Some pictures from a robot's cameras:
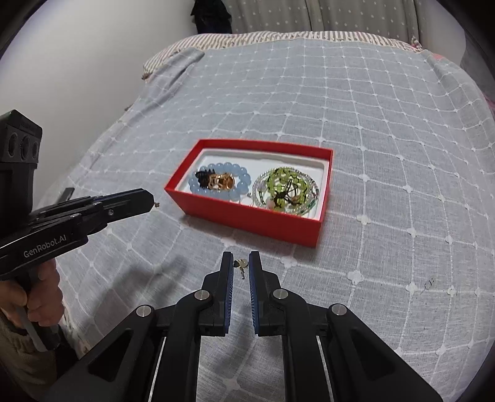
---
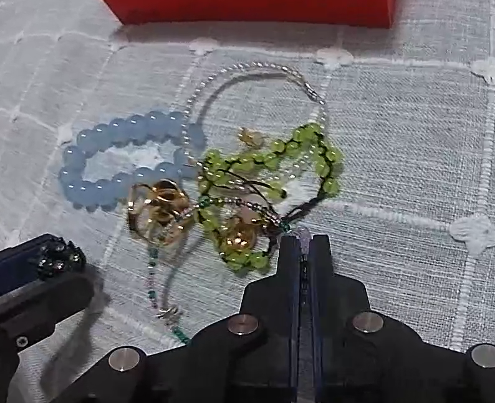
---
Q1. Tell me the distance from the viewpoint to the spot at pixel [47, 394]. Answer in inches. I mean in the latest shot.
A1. 5.9 inches

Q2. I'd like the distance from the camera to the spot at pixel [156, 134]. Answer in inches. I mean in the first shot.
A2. 18.0 inches

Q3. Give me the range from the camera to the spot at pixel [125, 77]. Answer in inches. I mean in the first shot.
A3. 41.9 inches

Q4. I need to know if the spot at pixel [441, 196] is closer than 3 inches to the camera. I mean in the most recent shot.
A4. No

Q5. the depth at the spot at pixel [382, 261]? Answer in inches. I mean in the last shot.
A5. 4.9 inches

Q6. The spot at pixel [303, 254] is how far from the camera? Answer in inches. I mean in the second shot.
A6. 4.7 inches

